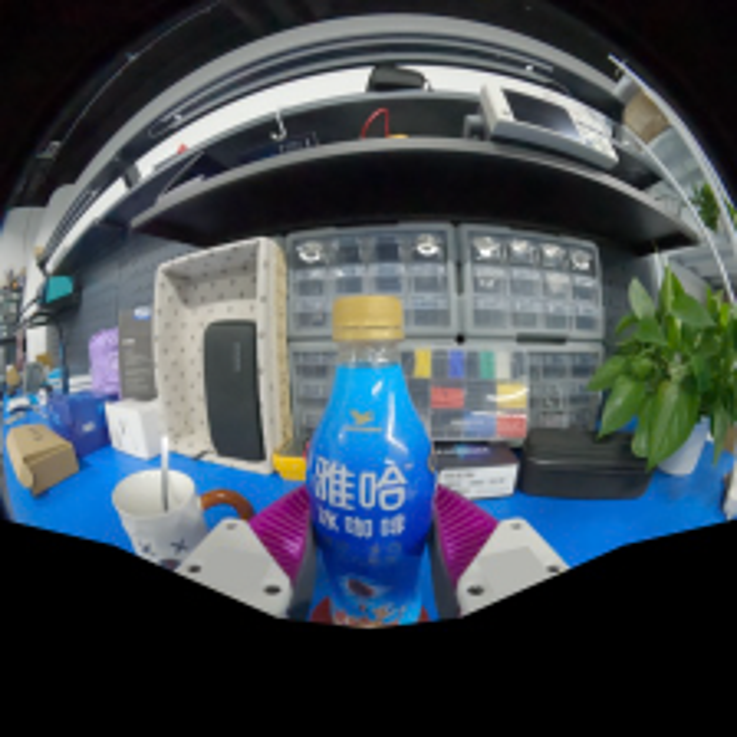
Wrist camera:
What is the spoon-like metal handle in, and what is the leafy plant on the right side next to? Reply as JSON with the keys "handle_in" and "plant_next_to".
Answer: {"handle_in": "white mug", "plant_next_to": "black case"}
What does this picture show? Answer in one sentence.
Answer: A wide-angle view of a cluttered blue desk, with a gripper around a blue bottle in front of shelves and plastic storage drawers.
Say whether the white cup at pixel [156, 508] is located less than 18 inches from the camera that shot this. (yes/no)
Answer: Yes
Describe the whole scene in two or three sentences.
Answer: This is a workbench with a blue surface, seen through a fisheye lens. A gold-capped drink bottle stands between purple gripper fingers, with a mug and boxes to the left and a potted plant to the right. Behind them are a patterned bin and clear-fronted parts drawers, with a dark shelf above holding a piece of equipment with a screen.
